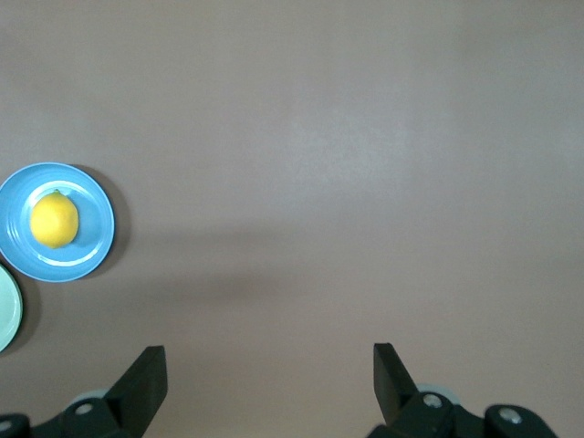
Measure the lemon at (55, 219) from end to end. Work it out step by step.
True size ≈ 7.4 cm
Edges: (36, 239), (72, 203)
Size in the image = √((72 − 36)² + (239 − 203)²) = 51 px
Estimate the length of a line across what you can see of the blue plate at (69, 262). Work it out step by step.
True size ≈ 19.6 cm
Edges: (57, 163), (57, 281)
Size in the image = 281 − 163 = 118 px
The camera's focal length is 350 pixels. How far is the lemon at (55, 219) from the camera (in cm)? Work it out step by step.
Distance = focal length × true size ÷ size in the image = 350 × 7.4 ÷ 51 = 50.8 cm
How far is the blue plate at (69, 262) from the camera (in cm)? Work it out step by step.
Distance = focal length × true size ÷ size in the image = 350 × 19.6 ÷ 118 = 58.1 cm
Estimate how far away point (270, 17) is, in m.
0.575
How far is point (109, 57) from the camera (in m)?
0.576
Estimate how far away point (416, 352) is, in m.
0.635
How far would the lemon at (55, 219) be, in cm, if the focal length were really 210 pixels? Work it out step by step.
Distance = focal length × true size ÷ size in the image = 210 × 7.4 ÷ 51 = 30.5 cm
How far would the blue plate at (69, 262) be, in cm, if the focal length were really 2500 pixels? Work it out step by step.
Distance = focal length × true size ÷ size in the image = 2500 × 19.6 ÷ 118 = 415.3 cm
